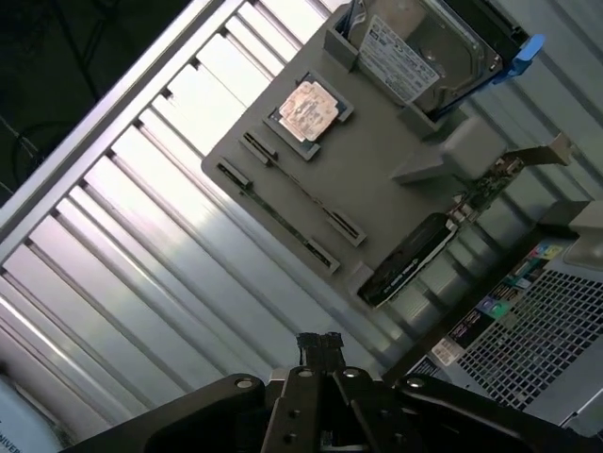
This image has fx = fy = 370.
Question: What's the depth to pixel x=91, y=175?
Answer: 35.8cm

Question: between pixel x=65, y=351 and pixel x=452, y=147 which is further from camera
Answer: Pixel x=65, y=351

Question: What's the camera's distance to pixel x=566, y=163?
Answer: 23.6cm

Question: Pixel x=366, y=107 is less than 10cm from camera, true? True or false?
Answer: False

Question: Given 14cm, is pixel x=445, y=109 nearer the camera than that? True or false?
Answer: False

